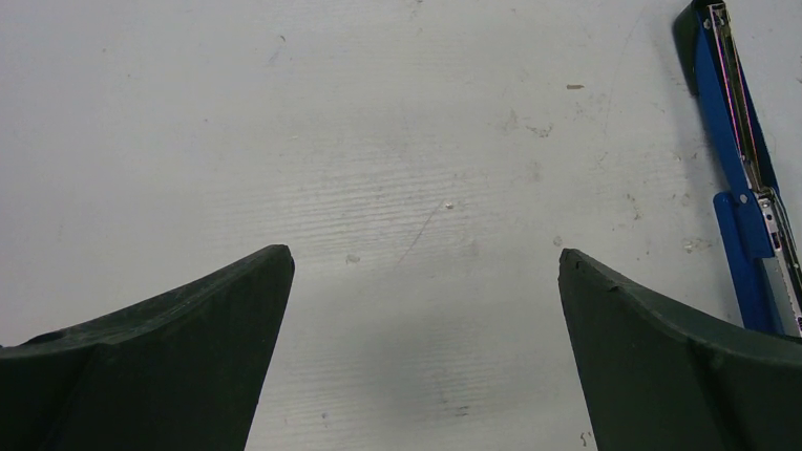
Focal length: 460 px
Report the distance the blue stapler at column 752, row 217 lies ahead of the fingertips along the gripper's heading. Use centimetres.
10.5cm

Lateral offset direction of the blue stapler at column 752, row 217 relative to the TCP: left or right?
right

